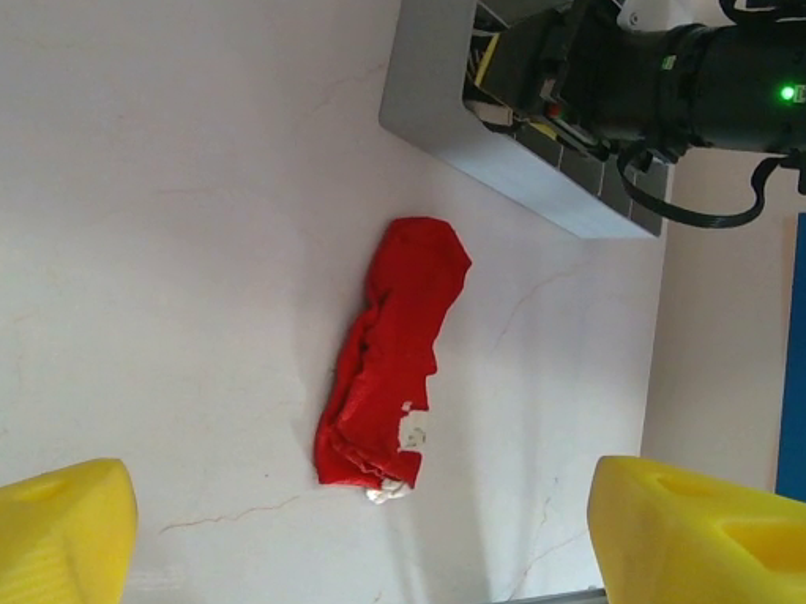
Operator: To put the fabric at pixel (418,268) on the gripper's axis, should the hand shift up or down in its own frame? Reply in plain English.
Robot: For pointing at the fabric at pixel (418,268), the required vertical shift in the end effector's frame is down.
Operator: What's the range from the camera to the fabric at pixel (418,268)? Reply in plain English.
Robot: The camera is 46.4 centimetres from the fabric at pixel (418,268).
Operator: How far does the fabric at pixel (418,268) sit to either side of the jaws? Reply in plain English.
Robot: Roughly 4.6 centimetres right.
